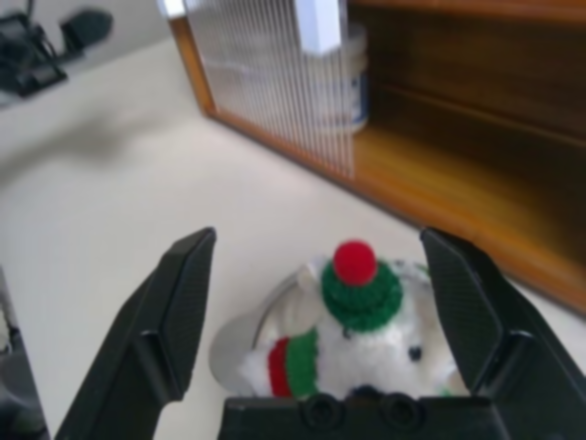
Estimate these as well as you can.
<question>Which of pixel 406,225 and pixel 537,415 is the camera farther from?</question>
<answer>Pixel 406,225.</answer>
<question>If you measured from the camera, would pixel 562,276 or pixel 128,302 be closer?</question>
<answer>Closer: pixel 128,302</answer>
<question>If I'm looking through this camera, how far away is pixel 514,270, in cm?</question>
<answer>Approximately 24.0 centimetres.</answer>
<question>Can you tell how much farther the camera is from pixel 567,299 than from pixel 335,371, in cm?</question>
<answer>It's 5.9 centimetres deeper.</answer>
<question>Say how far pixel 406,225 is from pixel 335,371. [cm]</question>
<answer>Roughly 16.2 centimetres.</answer>
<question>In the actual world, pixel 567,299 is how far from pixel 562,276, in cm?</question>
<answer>About 1.4 centimetres apart.</answer>
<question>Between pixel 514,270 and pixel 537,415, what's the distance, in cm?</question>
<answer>I get 20.5 centimetres.</answer>
